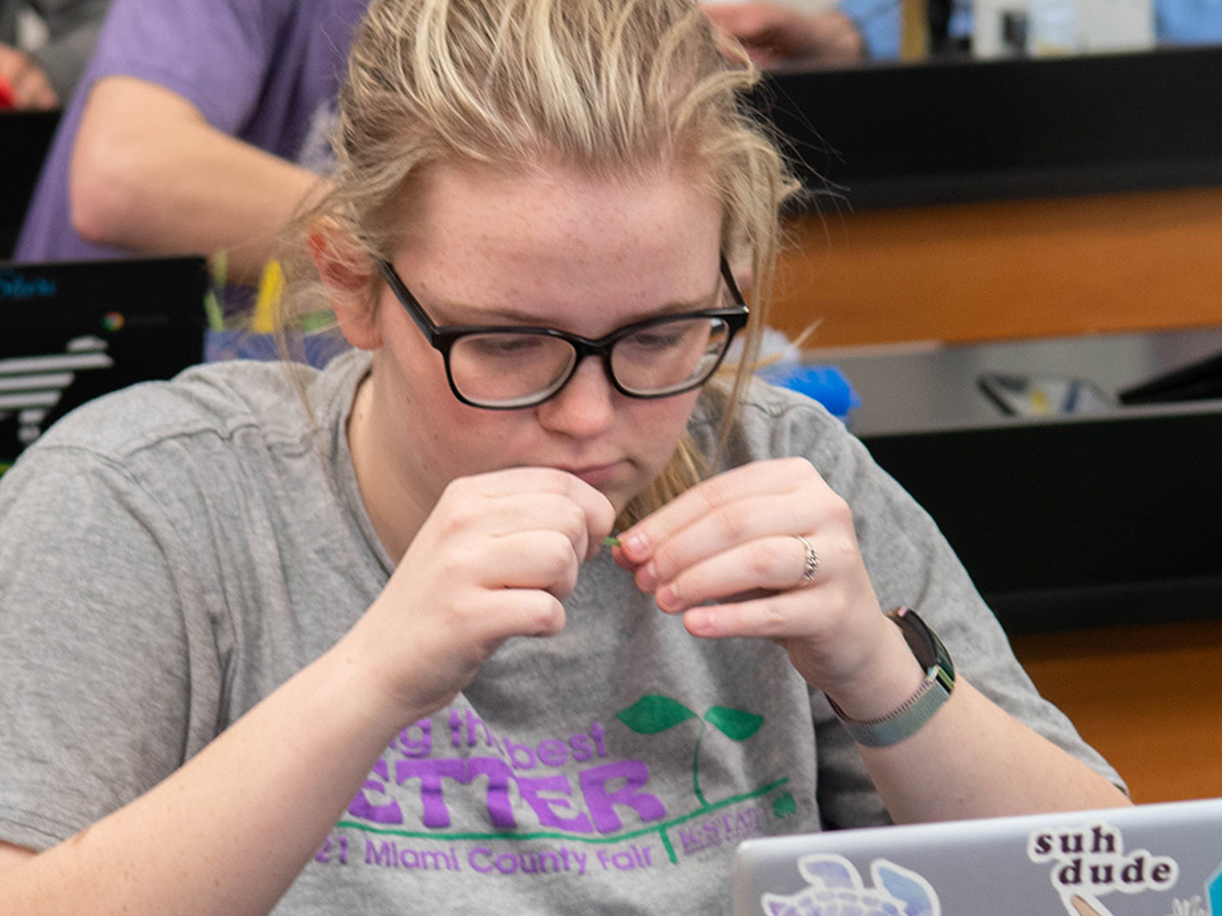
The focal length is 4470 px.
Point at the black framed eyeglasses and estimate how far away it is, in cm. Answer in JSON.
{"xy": [561, 352], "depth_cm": 188.0}
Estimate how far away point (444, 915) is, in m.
1.925
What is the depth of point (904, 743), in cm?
193.0
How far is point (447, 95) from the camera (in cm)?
191.7
